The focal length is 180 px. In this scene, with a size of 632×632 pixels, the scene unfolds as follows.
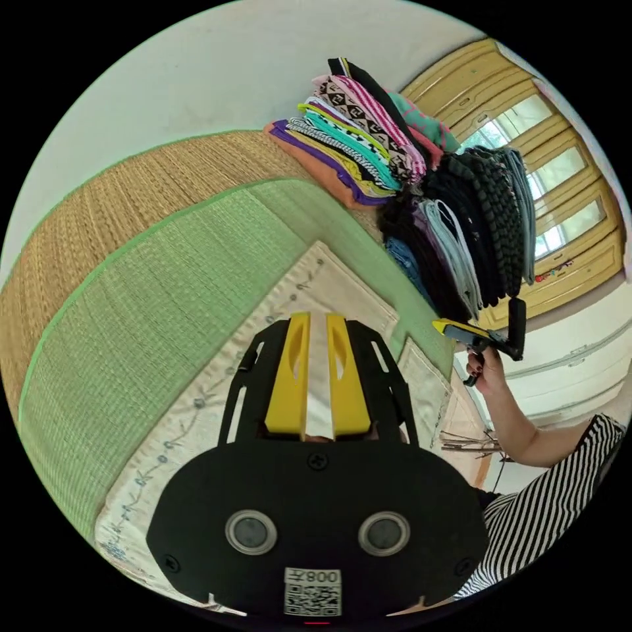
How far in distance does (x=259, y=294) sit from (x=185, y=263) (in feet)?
0.44

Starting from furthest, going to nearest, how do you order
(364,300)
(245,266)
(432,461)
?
(364,300) > (245,266) > (432,461)

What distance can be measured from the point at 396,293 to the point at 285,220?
32.7 centimetres

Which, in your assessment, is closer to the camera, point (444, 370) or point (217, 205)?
point (217, 205)

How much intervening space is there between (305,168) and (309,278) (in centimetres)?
38.5

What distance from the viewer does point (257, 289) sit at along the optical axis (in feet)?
0.94

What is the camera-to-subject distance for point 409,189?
17.68 inches

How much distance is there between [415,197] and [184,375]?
2.236 ft

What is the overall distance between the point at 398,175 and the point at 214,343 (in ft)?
1.97

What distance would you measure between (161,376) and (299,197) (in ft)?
1.52

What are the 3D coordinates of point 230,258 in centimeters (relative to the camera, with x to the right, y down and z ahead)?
(-15.0, -10.5, 27.6)

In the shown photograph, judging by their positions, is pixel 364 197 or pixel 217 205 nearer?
pixel 217 205

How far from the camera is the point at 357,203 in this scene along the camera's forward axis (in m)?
0.48

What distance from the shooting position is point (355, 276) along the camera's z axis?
0.41 m

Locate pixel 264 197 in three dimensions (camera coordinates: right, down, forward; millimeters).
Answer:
(-124, -272, 346)

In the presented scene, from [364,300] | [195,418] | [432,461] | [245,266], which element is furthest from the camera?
[364,300]

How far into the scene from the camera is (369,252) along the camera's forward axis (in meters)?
0.46

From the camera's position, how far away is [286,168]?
413 millimetres

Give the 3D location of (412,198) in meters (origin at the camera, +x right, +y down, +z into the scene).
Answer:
(0.275, -0.370, 0.446)

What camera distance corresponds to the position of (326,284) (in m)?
0.36

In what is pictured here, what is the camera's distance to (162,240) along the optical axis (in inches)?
8.74

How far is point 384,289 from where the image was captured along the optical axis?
44.3 centimetres

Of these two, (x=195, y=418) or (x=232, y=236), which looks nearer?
(x=195, y=418)
